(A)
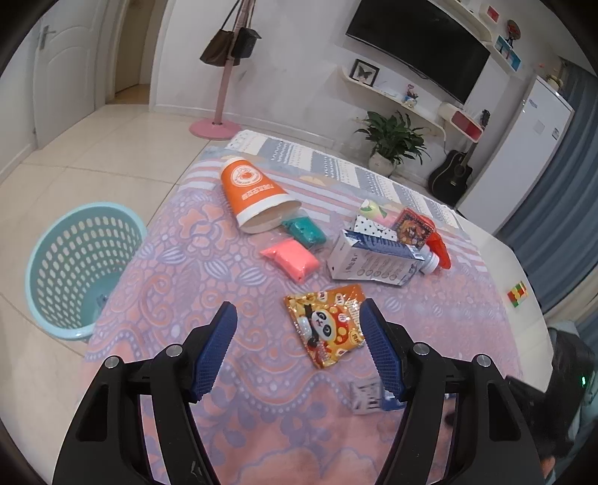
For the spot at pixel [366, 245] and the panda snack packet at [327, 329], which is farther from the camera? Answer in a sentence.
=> The spot at pixel [366, 245] is the farther one.
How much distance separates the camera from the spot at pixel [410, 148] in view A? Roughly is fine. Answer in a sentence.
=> It's 1.32 m away.
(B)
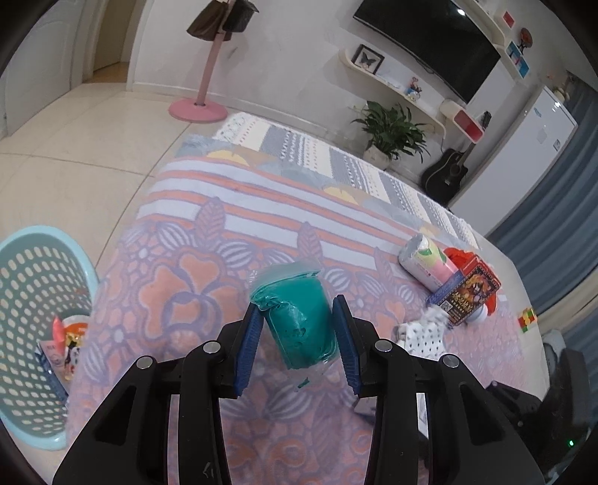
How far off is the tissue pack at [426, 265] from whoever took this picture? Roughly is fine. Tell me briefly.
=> Roughly 0.24 m.
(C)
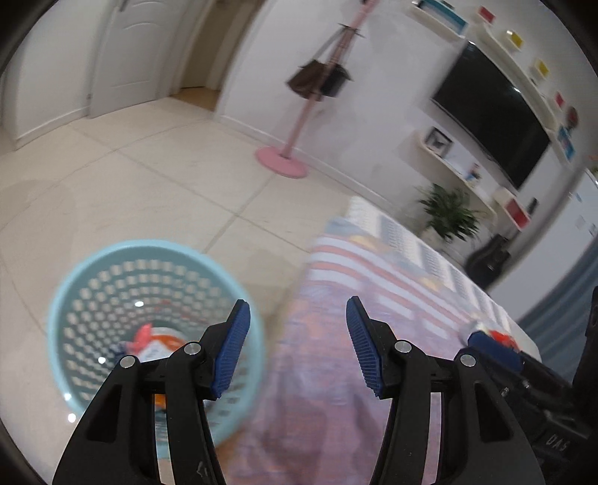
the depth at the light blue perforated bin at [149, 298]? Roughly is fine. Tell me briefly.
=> Somewhere near 0.32 m.
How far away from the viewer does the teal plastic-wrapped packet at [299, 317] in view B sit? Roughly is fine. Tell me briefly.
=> 0.11 m or so.
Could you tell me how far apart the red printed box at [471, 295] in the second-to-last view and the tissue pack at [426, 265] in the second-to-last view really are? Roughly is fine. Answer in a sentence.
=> It comes to 0.07 m.
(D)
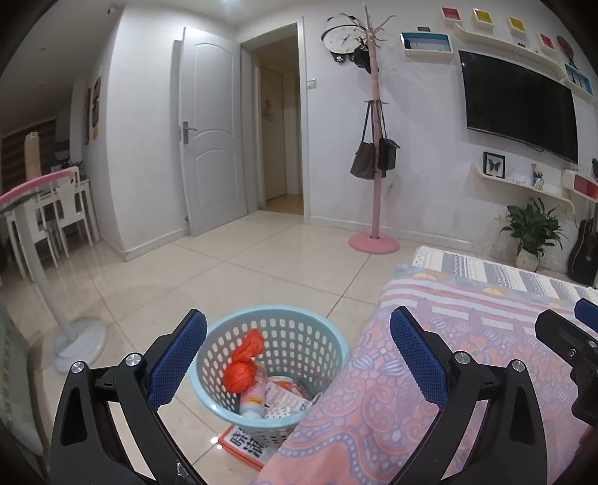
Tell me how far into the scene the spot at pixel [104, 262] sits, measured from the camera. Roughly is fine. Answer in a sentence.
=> It's about 1.41 m away.
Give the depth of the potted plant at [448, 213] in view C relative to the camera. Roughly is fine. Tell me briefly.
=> 1.30 m or so.
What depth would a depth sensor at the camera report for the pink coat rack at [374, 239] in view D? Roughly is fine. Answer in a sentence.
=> The camera is 1.61 m from the pink coat rack at [374, 239] in view D.
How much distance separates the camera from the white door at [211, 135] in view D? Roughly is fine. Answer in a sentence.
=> I'd estimate 1.81 m.
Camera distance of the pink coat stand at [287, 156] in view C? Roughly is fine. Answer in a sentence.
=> That's 1.42 m.
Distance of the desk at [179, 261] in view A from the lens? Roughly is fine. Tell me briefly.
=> Around 0.24 m.
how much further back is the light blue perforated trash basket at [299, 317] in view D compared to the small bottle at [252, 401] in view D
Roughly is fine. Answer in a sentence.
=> I'd say 0.10 m.
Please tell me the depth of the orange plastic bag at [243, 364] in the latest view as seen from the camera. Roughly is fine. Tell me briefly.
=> About 0.39 m.
